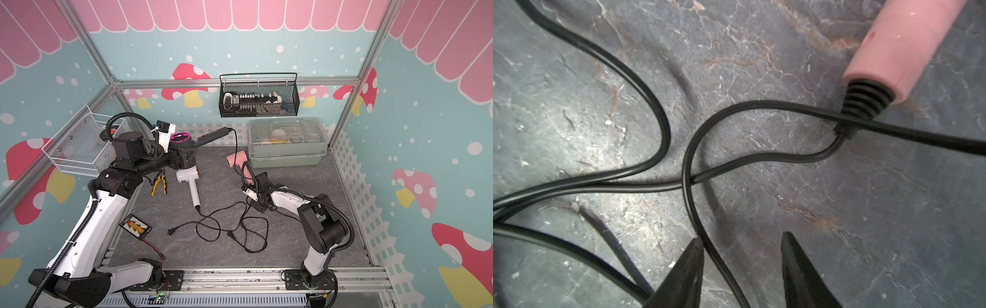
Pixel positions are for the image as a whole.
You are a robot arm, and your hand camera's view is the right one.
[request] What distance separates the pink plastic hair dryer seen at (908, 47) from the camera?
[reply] 0.087 m, roughly.
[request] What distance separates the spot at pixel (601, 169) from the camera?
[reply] 0.101 m, roughly.
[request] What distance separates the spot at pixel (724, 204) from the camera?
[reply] 0.114 m, roughly.
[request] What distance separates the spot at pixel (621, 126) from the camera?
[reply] 0.100 m, roughly.
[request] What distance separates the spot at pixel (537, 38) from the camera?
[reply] 0.090 m, roughly.
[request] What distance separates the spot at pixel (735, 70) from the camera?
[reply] 0.106 m, roughly.
